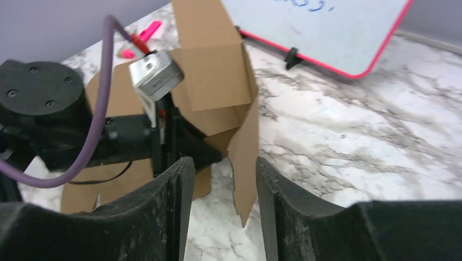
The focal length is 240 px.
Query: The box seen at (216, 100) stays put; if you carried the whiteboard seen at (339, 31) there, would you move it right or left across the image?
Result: Left
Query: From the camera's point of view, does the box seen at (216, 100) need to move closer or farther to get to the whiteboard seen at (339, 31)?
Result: Farther
